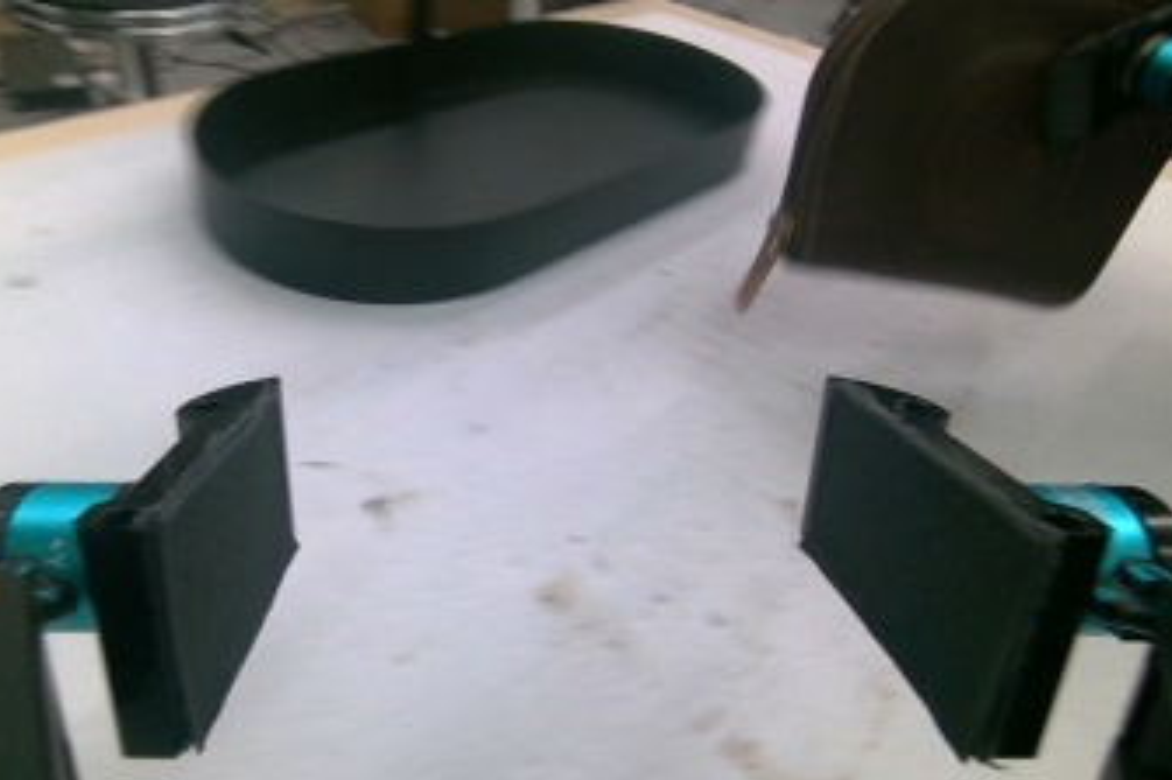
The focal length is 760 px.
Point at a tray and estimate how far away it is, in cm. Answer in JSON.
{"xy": [418, 166], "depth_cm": 34.7}
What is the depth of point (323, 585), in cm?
17.9
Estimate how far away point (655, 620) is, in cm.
18.1
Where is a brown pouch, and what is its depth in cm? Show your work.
Location: (939, 194)
Edges: (795, 153), (1166, 153)
Size in the image = 1166 − 795 = 371 px
True size ≈ 10.0 cm
Depth = focal length × true size ÷ size in the image = 760 × 10.0 ÷ 371 = 20.5 cm
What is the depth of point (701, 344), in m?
0.265
